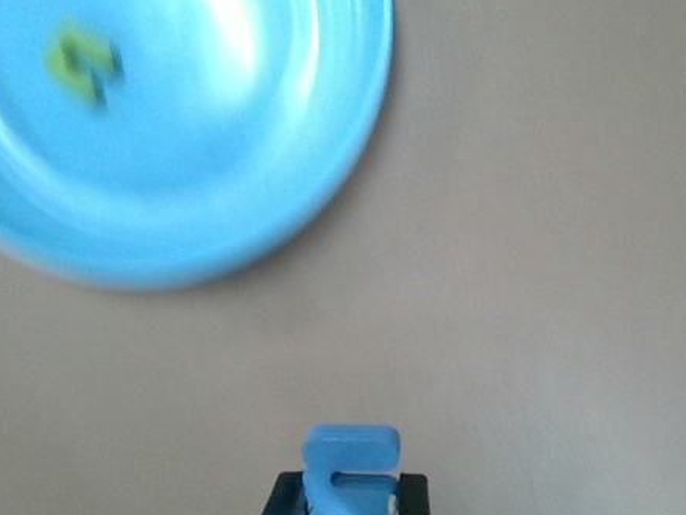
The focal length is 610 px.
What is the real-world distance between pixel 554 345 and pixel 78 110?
223 millimetres

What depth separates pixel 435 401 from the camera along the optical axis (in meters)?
0.264

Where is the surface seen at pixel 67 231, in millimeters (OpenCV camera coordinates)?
(-109, -10, 249)

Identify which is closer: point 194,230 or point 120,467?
point 194,230

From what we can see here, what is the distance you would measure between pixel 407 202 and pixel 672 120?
11.9 cm

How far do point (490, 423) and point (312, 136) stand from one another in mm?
146

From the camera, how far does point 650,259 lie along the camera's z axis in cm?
25.6

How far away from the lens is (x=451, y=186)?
258mm

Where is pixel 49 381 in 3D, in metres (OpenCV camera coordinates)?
(-0.128, 0.055, 0.270)

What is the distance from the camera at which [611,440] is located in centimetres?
26.1

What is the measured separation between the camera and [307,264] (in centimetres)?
26.3

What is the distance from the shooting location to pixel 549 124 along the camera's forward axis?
0.255 metres

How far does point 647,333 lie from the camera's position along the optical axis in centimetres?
25.8

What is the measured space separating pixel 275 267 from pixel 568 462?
159 mm

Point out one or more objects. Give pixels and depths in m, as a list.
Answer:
- small letter (80,61): 0.254 m

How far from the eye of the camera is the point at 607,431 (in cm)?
26.1
